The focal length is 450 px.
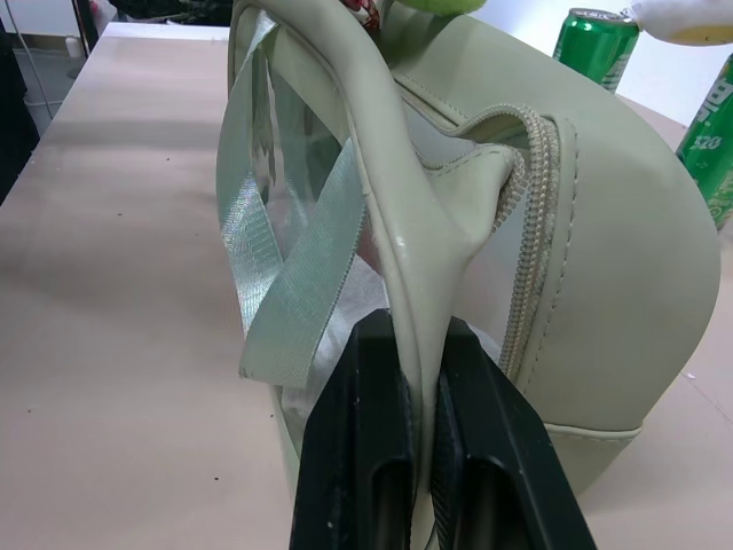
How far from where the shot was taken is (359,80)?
9.9 centimetres

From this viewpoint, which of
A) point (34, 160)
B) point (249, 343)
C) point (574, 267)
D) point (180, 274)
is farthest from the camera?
point (34, 160)

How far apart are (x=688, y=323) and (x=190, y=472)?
0.174 m

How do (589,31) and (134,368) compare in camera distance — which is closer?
(134,368)

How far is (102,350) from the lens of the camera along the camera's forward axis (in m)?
0.221

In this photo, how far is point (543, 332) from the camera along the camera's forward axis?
0.306 ft

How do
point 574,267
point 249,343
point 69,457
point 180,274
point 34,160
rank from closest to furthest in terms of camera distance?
point 574,267 → point 249,343 → point 69,457 → point 180,274 → point 34,160

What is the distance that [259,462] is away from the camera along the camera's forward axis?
18.5 cm

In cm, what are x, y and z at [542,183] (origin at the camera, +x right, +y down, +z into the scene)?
(3.3, -1.7, 8.3)

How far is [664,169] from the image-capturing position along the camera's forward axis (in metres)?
0.091

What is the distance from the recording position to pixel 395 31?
157 mm

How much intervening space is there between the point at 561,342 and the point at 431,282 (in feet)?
0.131

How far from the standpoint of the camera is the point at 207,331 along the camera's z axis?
23.7 cm

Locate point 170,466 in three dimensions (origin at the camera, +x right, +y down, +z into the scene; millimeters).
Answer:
(-76, 76, 179)

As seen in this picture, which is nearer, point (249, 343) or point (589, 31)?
point (249, 343)

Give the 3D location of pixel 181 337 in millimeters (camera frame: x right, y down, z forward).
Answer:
(-93, 32, 232)

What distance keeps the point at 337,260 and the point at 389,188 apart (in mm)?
30

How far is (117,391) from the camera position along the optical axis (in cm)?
20.3

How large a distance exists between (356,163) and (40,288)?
240 mm

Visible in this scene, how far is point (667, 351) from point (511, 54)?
0.277 ft

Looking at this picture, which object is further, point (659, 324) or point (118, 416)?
point (118, 416)

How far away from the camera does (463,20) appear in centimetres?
14.2

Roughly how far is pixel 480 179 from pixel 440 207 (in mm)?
11
